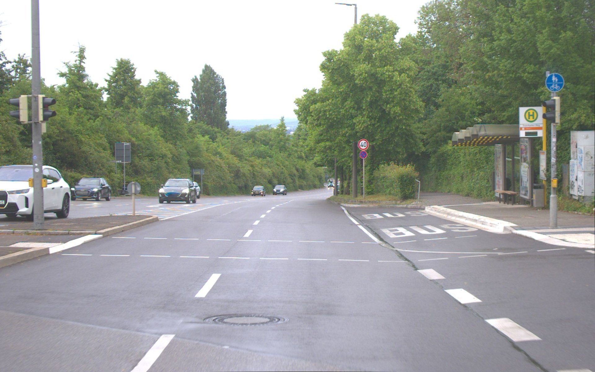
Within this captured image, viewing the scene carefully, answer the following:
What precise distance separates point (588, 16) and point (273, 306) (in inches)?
894

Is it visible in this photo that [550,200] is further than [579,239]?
Yes

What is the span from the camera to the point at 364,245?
22.5m

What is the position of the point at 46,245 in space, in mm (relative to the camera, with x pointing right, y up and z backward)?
(-4871, -1214, -20718)

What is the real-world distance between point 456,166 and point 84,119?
3279cm

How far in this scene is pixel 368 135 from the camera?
57.9 metres

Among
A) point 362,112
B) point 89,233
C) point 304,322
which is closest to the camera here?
point 304,322

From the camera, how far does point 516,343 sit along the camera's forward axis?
9.89 metres

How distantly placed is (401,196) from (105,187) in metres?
22.8

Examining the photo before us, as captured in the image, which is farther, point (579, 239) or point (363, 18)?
point (363, 18)

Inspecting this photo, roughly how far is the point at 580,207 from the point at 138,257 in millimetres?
16212

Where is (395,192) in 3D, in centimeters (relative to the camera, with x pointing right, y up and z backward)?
(509, -55, -5424)

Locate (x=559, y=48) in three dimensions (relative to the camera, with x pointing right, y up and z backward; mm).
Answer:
(7841, 3948, -31518)

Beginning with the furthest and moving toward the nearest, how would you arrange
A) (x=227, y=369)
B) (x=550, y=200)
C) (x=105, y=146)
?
(x=105, y=146)
(x=550, y=200)
(x=227, y=369)

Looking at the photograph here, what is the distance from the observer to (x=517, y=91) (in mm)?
34524

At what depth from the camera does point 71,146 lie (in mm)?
75368

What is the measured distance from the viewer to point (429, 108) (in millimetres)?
56618

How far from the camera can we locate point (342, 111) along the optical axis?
5748 cm

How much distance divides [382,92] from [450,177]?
6056 mm

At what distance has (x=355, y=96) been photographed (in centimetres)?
5847

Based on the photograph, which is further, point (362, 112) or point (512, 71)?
point (362, 112)

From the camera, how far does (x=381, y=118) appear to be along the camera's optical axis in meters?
57.3

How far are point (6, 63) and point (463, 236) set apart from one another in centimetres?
5148
